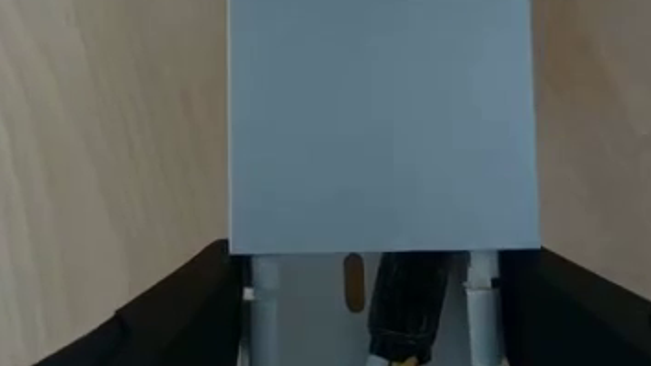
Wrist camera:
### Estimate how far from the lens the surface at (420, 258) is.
Somewhere near 11.1 cm.

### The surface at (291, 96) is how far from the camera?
The depth is 9.6 cm.

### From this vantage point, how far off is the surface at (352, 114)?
9.5 cm, roughly.

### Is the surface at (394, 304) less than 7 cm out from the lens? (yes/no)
no

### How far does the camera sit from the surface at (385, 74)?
Roughly 9.6 cm.

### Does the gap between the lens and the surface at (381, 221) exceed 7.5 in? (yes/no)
no

